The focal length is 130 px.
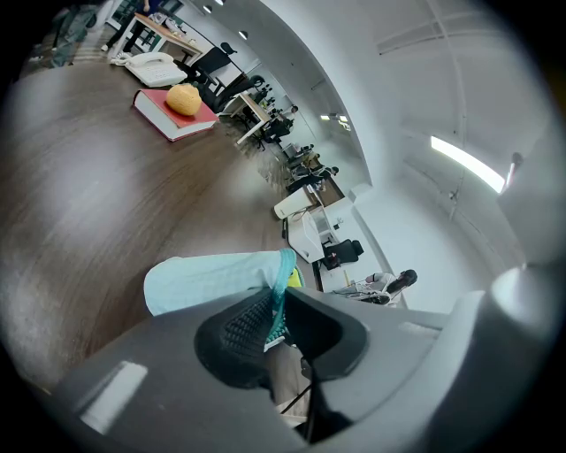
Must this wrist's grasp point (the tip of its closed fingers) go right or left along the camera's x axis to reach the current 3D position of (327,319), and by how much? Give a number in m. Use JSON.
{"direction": "right", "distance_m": 0.019}

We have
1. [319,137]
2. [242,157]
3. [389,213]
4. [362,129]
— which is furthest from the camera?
[319,137]

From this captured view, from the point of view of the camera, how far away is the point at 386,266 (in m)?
2.04

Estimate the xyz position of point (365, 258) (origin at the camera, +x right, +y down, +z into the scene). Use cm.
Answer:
(175.8, 71.9, 237.3)

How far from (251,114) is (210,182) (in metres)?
4.01

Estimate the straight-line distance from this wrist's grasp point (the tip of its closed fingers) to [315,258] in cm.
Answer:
56.5

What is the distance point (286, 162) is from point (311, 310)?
5730mm

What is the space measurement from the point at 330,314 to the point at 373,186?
12.842 feet

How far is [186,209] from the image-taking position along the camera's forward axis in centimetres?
23.6

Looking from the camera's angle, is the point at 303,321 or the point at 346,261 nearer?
the point at 303,321

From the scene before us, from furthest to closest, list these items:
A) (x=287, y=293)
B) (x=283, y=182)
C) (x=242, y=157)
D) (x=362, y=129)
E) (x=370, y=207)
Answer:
1. (x=283, y=182)
2. (x=370, y=207)
3. (x=362, y=129)
4. (x=242, y=157)
5. (x=287, y=293)

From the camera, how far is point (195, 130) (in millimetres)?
333

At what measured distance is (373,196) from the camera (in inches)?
114.37

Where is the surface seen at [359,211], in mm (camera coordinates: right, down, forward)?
(1955, -282, 2936)

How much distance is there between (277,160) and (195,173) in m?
4.82

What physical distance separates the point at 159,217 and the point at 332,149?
233.69 inches

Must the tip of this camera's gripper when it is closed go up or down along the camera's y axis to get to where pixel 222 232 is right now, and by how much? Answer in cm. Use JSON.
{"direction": "up", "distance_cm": 3.3}

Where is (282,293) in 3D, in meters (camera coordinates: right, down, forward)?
(0.003, 0.057, 0.101)

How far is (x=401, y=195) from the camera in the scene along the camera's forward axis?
2.45 m

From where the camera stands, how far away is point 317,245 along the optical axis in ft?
2.07

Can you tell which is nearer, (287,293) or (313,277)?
(287,293)

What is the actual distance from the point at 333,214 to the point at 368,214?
88.6cm

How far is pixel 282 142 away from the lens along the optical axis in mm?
5147

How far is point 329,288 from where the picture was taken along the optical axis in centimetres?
238.9

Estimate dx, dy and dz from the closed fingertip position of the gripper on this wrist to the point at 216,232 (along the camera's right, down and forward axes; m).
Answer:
(-0.148, -0.034, 0.169)

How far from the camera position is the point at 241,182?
46.6 cm

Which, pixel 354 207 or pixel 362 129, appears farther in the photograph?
pixel 354 207
